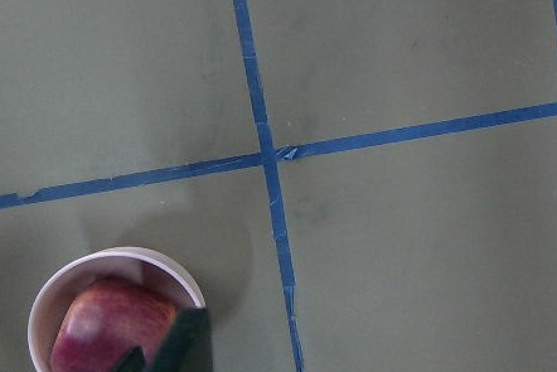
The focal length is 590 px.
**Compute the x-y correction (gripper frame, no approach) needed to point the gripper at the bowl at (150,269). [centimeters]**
15.4 centimetres left, 8.8 centimetres down

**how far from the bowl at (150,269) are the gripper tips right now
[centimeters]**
Roughly 31.4 centimetres

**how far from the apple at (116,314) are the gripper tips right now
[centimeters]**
Roughly 28.9 centimetres

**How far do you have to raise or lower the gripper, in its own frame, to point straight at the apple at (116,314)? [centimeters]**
10.2 centimetres down

